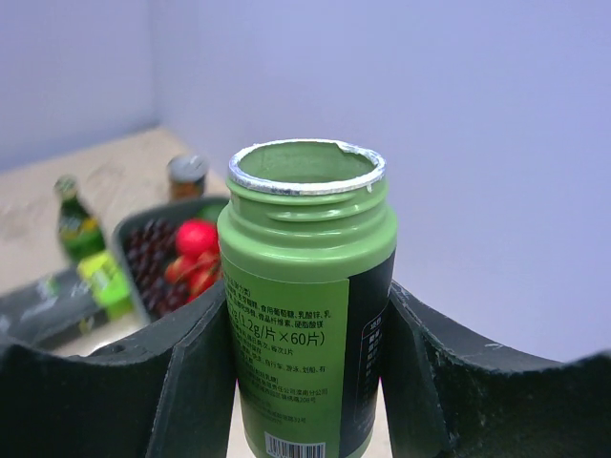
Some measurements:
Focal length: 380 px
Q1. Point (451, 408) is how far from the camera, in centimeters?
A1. about 6.9 cm

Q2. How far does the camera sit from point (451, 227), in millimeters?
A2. about 531 mm

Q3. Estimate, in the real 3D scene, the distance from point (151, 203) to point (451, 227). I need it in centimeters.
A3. about 59.9 cm

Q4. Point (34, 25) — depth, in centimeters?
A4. about 66.5 cm

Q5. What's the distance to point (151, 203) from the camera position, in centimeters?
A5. about 79.0 cm

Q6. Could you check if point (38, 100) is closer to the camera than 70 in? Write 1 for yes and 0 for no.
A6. 1

